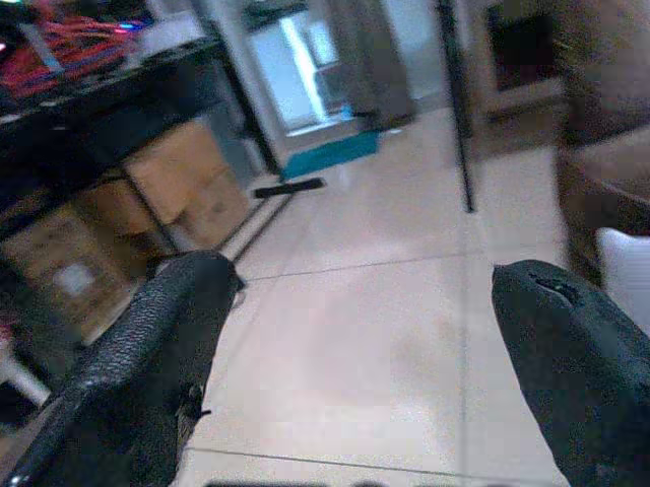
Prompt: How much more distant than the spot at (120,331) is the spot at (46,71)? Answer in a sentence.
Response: The spot at (46,71) is more remote from the camera than the spot at (120,331) by 0.980 meters.

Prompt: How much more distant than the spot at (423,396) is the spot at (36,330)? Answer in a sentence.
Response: The spot at (36,330) is more remote from the camera than the spot at (423,396) by 0.213 meters.

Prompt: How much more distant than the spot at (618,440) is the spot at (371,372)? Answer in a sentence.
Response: The spot at (371,372) is more remote from the camera than the spot at (618,440) by 0.783 meters.

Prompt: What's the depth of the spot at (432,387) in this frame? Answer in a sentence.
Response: The spot at (432,387) appears at a camera distance of 0.774 meters.

